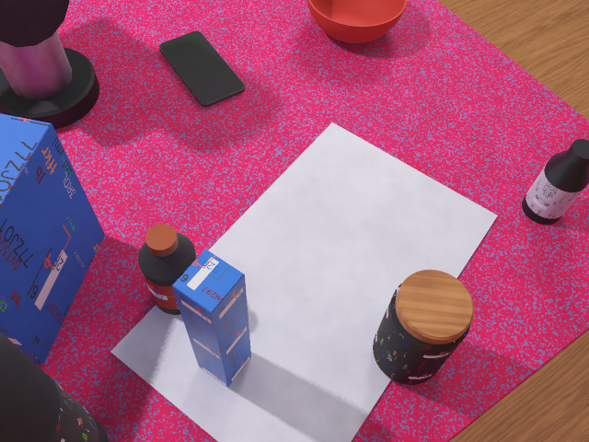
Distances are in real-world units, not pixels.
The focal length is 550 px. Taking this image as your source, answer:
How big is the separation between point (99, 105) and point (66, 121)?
56 millimetres

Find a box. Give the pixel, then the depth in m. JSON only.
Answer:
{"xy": [215, 316], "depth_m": 0.433}

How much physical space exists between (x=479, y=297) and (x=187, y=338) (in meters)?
0.34

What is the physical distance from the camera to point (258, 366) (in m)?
0.60

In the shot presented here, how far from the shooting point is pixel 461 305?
503 millimetres

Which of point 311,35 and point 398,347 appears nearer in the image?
point 398,347

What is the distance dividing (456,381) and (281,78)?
1.647ft

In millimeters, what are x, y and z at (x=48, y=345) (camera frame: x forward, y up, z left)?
(597, -135, 266)

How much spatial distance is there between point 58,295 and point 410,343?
1.227ft

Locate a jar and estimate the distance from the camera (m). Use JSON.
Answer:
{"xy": [422, 326], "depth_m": 0.491}

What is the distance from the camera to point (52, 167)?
535 millimetres

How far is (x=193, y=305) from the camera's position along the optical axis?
434 mm

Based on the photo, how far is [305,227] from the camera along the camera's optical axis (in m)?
0.70

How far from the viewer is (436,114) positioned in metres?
0.82

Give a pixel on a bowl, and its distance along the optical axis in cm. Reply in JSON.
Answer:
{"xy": [356, 17], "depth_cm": 92.7}

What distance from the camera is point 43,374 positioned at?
412 mm

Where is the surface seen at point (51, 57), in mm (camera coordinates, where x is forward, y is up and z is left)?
(722, 213, 318)

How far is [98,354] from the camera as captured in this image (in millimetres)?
604

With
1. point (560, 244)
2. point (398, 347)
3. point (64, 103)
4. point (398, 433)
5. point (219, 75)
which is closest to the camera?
point (398, 347)

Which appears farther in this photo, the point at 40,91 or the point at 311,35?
the point at 311,35

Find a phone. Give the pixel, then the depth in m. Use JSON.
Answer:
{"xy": [202, 68], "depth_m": 0.840}
